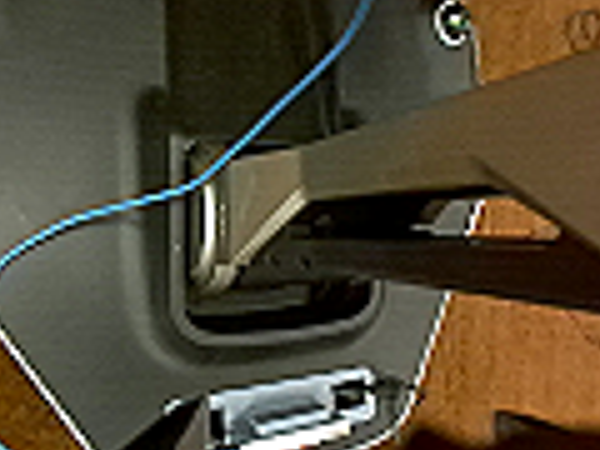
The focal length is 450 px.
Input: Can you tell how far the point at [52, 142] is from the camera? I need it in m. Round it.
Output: 0.37
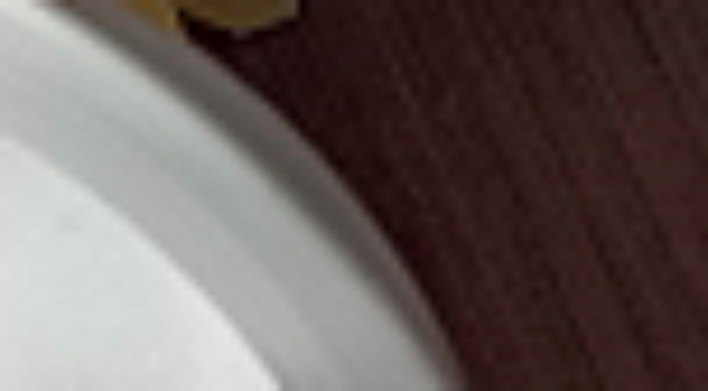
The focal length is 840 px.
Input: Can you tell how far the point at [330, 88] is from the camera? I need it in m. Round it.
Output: 1.05
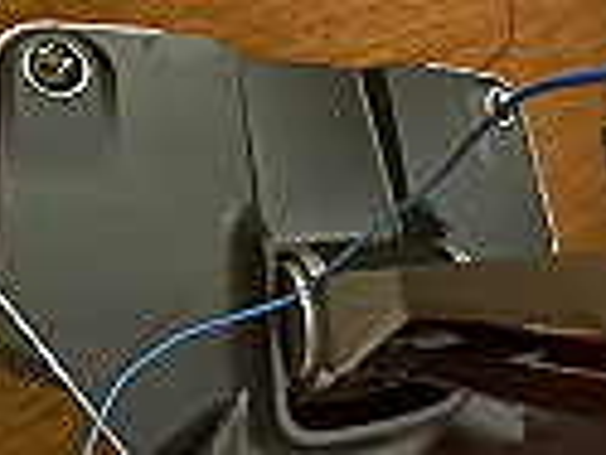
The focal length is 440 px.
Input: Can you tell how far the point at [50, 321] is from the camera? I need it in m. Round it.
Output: 0.36
